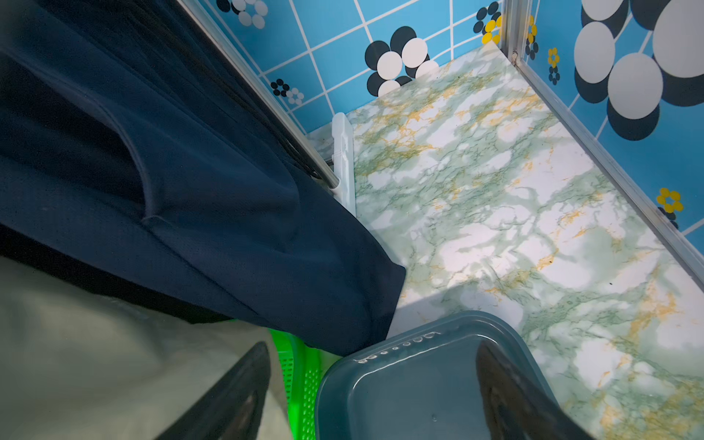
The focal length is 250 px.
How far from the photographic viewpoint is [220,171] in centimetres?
17.8

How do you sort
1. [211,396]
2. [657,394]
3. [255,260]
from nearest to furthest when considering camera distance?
[211,396], [255,260], [657,394]

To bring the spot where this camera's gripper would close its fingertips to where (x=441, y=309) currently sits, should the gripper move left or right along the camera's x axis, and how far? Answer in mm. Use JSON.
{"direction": "right", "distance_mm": 103}

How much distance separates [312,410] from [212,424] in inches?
11.96

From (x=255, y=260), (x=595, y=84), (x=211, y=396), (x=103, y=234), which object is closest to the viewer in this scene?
(x=211, y=396)

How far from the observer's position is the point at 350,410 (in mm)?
322

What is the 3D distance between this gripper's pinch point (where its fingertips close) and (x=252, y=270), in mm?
126

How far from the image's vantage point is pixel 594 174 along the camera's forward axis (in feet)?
1.12

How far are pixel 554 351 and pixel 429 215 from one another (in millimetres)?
219

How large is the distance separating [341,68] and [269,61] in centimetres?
14.4

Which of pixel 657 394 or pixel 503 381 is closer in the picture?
pixel 503 381

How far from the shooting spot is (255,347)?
0.09 meters

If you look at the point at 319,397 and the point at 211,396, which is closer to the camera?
the point at 211,396

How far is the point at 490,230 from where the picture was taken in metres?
0.36

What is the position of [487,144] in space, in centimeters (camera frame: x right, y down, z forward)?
(20.7, -11.3, 42.0)

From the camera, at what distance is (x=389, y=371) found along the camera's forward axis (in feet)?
1.06

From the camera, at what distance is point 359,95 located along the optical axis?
0.57 m

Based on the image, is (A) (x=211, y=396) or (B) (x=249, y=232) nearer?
(A) (x=211, y=396)

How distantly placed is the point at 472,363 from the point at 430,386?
5.7cm

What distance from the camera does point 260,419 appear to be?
8.9 centimetres

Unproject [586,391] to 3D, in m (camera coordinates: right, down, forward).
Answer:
(0.229, 0.171, 0.254)

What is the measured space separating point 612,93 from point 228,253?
0.51 m

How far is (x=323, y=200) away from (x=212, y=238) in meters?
0.18

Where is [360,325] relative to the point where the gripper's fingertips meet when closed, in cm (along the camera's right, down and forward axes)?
(-0.6, 7.7, 21.0)

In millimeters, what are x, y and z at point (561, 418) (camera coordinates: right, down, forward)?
(49, 48, 62)

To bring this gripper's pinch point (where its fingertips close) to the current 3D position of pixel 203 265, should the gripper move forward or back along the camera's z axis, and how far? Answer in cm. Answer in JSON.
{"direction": "forward", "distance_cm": 6.3}

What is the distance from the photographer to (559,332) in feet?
0.93
